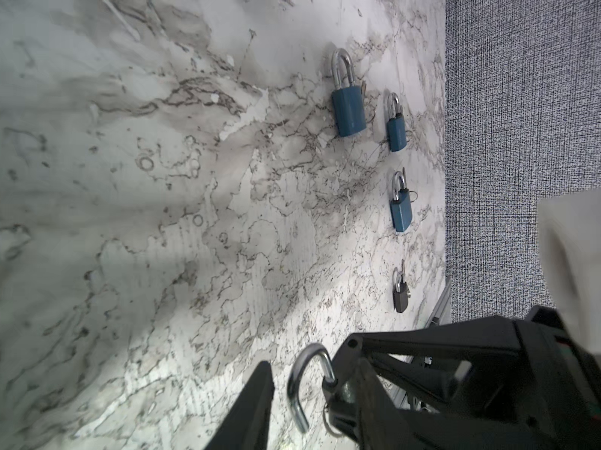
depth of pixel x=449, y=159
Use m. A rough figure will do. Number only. 0.65
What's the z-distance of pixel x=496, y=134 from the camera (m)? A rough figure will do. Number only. 0.58
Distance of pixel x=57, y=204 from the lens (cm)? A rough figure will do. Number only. 9
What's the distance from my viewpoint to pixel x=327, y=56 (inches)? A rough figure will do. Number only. 8
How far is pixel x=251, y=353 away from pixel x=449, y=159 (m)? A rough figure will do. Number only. 0.70
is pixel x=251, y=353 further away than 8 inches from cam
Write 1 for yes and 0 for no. 0
